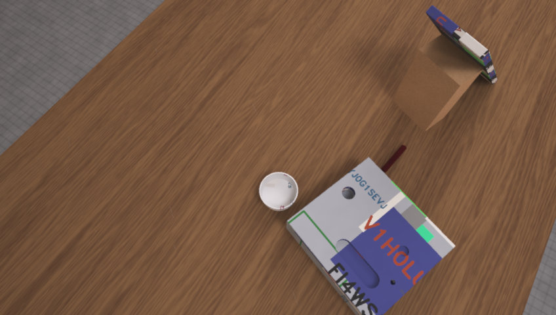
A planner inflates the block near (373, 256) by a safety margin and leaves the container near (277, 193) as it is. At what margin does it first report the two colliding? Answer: 13 mm
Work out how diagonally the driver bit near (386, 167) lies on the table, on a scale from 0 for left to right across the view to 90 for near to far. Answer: 47 deg
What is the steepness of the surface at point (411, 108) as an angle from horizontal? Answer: 90 deg
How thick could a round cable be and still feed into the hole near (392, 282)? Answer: 5 mm
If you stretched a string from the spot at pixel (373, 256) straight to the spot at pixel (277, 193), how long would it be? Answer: 117 mm
